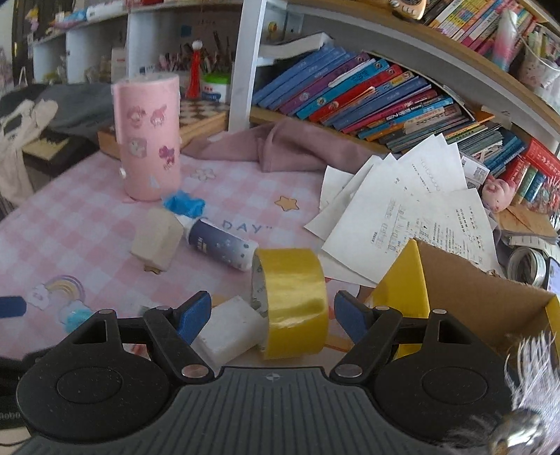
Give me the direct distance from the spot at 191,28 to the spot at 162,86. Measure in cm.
69.6 centimeters.
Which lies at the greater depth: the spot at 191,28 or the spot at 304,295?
The spot at 191,28.
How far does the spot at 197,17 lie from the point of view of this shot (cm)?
63.2 centimeters.
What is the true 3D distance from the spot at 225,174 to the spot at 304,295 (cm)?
29.5 centimeters.
